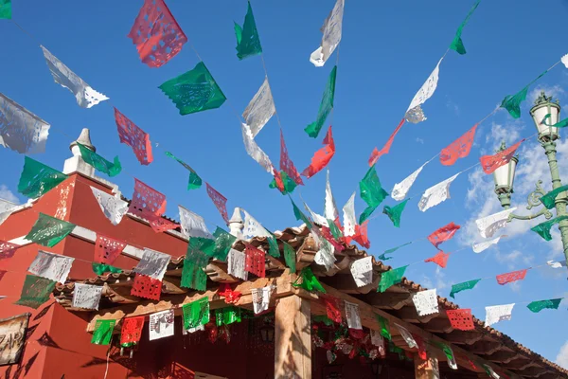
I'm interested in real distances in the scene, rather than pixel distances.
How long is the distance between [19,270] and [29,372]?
183 centimetres

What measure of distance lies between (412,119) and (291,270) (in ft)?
6.53

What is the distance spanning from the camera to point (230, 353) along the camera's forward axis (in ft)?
30.4

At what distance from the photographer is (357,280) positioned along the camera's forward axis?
6.18 metres

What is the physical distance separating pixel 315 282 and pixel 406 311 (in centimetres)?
226

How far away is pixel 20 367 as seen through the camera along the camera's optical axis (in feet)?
24.2

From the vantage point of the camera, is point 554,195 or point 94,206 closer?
point 554,195

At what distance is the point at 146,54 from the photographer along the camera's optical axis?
4.21 metres

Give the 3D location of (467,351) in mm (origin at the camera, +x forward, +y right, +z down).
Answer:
(9453, 3075, 2709)

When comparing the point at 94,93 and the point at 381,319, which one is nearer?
the point at 94,93

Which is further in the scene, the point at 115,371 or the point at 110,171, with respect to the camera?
the point at 115,371

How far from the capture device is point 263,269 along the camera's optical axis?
5957 millimetres

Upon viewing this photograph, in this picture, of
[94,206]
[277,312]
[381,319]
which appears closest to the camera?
[277,312]

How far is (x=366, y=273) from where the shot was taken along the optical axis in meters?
6.17

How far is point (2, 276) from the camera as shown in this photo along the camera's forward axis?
27.7 ft

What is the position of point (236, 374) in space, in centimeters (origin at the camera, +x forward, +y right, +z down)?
(926, -79, 304)

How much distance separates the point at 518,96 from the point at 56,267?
17.8ft

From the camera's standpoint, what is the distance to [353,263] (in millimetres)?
6156

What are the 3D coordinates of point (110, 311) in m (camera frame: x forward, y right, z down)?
(7.63, -2.35, 1.65)

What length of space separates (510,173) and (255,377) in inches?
209

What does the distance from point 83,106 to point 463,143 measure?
12.7 feet

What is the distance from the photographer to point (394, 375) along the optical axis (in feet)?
37.4

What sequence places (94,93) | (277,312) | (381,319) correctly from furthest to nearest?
(381,319)
(277,312)
(94,93)
